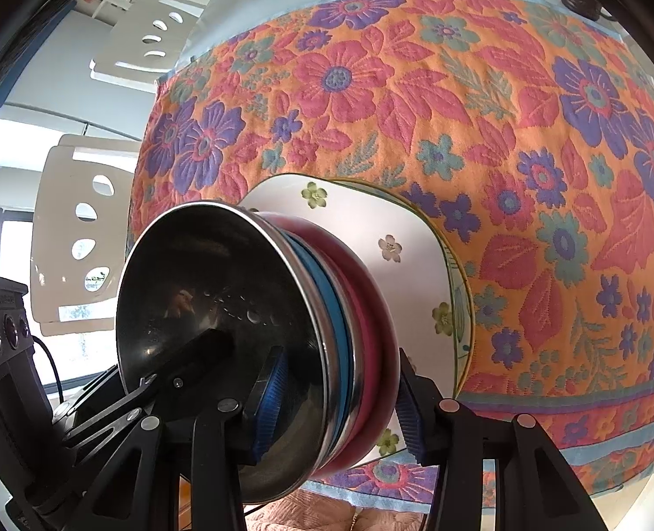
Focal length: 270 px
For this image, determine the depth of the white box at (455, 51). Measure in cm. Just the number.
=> Not in the image.
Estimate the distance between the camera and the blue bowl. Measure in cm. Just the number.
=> 8.5
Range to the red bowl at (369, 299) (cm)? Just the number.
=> 9.8
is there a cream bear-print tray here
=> No.
